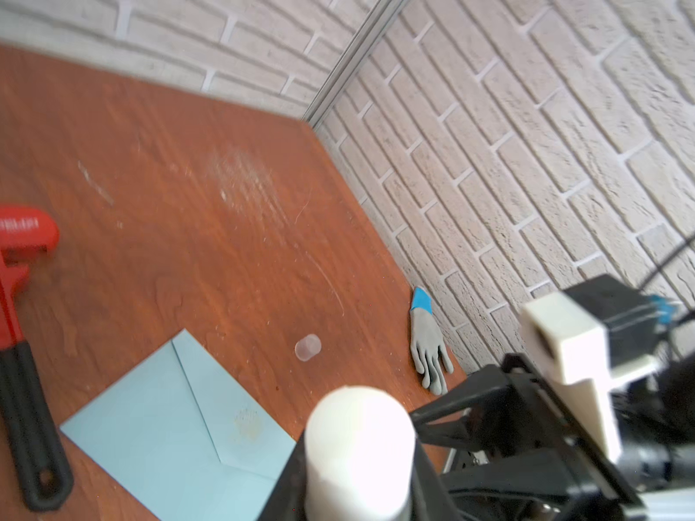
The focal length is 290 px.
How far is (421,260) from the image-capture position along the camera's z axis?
716 mm

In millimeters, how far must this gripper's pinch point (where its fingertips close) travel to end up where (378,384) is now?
384

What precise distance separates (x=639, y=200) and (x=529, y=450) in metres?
0.526

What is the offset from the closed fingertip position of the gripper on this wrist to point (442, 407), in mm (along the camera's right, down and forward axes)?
(59, 36, 94)

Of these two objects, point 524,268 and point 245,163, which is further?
point 524,268

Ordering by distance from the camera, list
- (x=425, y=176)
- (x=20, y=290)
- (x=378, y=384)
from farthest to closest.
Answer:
(x=425, y=176), (x=378, y=384), (x=20, y=290)

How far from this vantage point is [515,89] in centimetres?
54.4

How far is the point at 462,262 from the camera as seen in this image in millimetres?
661

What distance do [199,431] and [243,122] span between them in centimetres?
49.3

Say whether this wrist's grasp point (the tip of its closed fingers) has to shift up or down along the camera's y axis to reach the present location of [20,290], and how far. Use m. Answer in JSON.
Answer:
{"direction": "up", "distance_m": 0.032}

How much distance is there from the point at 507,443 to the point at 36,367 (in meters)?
0.339

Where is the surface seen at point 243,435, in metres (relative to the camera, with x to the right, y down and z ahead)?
(-0.103, 0.164, 0.292)

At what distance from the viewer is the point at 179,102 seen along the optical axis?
483mm

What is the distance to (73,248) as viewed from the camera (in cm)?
28.6

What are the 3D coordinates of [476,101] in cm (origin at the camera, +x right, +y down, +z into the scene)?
(25.9, -29.5, 58.5)

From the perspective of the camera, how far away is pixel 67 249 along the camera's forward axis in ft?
0.924

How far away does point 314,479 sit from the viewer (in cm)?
6.1

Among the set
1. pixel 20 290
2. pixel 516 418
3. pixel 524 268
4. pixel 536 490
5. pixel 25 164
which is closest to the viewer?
pixel 536 490

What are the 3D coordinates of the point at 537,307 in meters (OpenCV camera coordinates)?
(0.096, 0.022, 0.143)

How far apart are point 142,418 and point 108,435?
0.074 feet

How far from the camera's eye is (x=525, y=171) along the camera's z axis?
55.9 cm

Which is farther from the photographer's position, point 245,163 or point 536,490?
point 245,163

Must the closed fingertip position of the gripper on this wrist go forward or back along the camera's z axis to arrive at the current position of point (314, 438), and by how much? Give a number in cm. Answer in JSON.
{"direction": "back", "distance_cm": 2.9}

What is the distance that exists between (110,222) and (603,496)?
1.450 feet

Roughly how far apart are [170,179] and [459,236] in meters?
0.551

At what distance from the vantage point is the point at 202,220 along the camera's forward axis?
39.5 centimetres

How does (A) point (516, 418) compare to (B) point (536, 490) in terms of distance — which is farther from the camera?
(A) point (516, 418)
